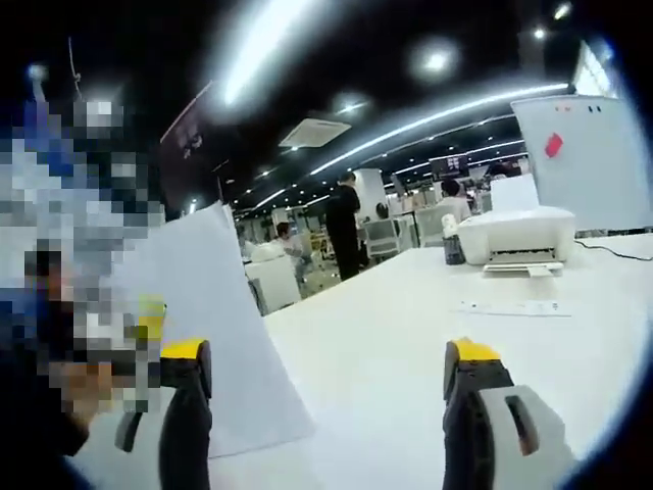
How far away from the viewer does pixel (170, 387) sit?
Answer:
2.1 inches.
In this picture, how far from the camera is pixel (422, 336)?
Answer:
13.4 inches.
Quick one: depth of pixel (217, 330)?
Answer:
7.8 inches.
How far from pixel (170, 387) is pixel (385, 232)?
Answer:
119.8 inches.
I'm trying to tell which is farther from the camera, pixel (254, 266) or pixel (221, 418).
Answer:
Pixel (254, 266).
Is pixel (385, 232) farther from the camera than pixel (200, 99), or is it the other way around?
Answer:
Pixel (385, 232).
For the log: distance between pixel (221, 418) and pixel (254, 266)?
Answer:
72.7 inches.
